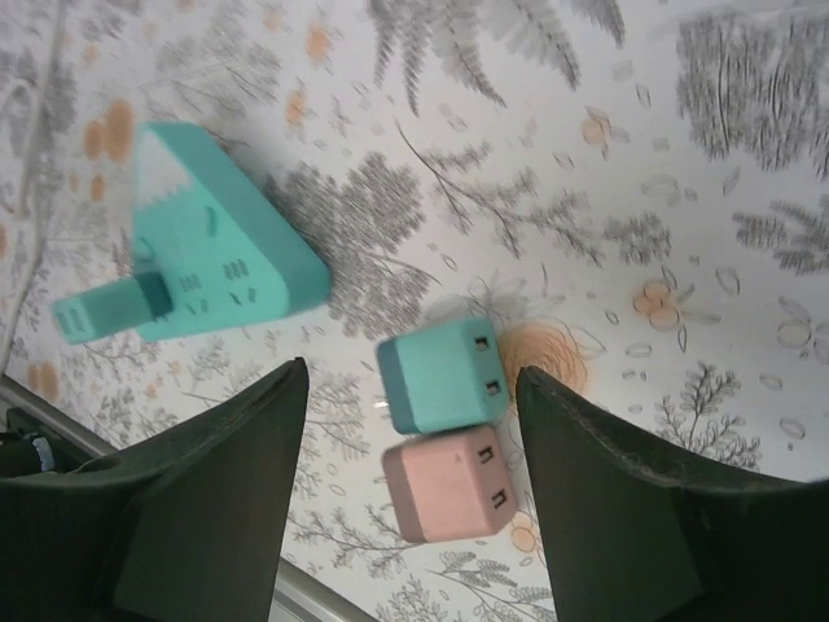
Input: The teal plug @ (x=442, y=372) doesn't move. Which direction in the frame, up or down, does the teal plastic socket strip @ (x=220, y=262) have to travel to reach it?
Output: Down.
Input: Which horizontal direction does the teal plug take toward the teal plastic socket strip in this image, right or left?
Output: Left.
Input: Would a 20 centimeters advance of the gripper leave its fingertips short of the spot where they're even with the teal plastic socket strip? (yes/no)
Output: No.
